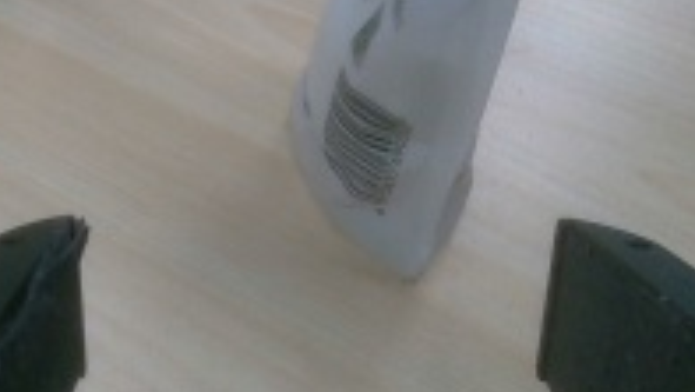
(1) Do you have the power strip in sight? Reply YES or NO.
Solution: NO.
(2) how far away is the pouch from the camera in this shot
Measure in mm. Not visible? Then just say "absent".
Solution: 161 mm.
